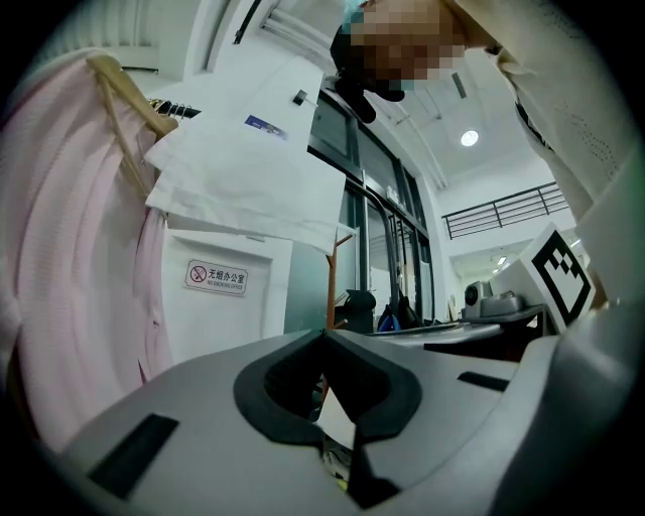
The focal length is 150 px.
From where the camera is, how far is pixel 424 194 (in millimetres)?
3605

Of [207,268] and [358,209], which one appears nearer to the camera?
[207,268]

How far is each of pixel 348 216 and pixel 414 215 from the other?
2.124m

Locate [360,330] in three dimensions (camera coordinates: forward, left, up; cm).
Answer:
(115.0, -32.0, -61.1)

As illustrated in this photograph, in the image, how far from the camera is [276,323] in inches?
25.16

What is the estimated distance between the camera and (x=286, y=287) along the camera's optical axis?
2.286 feet

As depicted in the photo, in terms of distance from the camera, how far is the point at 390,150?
318.4cm

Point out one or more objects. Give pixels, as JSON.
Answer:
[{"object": "white rectangular cloth", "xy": [253, 172]}]

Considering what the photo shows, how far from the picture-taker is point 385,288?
5.916 ft

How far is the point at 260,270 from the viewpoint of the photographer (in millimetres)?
657

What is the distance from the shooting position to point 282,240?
720 mm

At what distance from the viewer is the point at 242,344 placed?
1.803 ft

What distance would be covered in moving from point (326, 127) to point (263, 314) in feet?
8.837

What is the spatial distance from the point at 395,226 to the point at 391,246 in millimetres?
1914

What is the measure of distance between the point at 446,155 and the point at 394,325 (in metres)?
5.355

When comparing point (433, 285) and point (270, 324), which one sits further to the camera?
point (433, 285)

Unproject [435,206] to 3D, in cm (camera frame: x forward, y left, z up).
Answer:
(372.6, -334.1, 142.8)

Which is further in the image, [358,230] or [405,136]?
[405,136]
